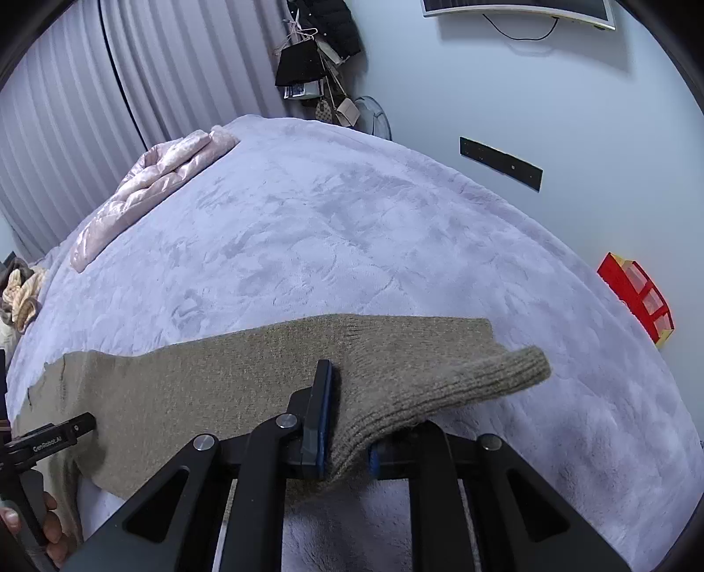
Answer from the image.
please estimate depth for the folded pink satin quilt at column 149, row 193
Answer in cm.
Estimated at 46.5 cm.

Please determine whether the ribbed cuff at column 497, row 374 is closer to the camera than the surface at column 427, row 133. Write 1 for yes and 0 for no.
1

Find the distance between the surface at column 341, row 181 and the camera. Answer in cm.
It's roughly 28.7 cm from the lens.

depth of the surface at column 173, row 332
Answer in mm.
200 mm, roughly.

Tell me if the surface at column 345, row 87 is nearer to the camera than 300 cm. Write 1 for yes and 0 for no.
1

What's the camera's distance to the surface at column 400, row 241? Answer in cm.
It's roughly 20.7 cm from the lens.

